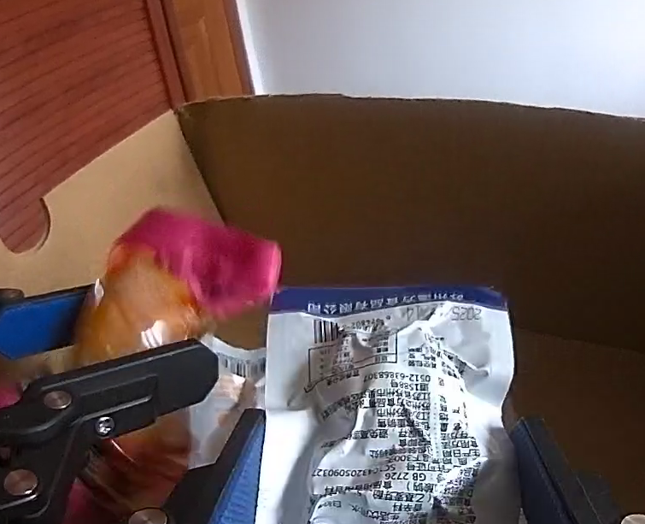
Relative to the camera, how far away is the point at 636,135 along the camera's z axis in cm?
17.7

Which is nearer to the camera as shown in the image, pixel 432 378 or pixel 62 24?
pixel 432 378

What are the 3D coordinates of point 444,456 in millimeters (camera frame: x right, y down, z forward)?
(24, 40, 101)

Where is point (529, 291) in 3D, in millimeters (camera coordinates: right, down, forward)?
(102, 14, 246)

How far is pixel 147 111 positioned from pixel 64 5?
314 mm

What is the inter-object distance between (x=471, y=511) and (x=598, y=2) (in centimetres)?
179.3

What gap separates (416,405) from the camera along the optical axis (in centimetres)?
10.9

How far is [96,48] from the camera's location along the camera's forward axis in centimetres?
92.5

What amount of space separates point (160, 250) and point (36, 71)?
34.98 inches

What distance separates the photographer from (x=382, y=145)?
24.2 centimetres

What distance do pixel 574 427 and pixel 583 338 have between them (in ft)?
0.184

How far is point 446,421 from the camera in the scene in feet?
0.349

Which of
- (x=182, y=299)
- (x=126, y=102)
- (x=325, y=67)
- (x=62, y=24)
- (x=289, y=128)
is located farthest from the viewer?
(x=325, y=67)

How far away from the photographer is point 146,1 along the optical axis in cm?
99.4

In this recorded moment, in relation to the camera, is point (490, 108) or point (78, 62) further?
point (78, 62)

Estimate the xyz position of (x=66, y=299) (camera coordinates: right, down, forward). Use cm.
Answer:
(-8.1, 1.1, 15.1)

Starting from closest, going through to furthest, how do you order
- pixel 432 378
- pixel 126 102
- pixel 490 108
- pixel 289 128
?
pixel 432 378
pixel 490 108
pixel 289 128
pixel 126 102

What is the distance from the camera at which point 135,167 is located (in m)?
0.272

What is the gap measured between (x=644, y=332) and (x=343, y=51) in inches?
76.77

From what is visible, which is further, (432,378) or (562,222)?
(562,222)

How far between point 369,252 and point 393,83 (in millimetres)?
1820

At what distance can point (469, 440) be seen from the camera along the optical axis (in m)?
0.103

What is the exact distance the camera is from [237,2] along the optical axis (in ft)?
6.572
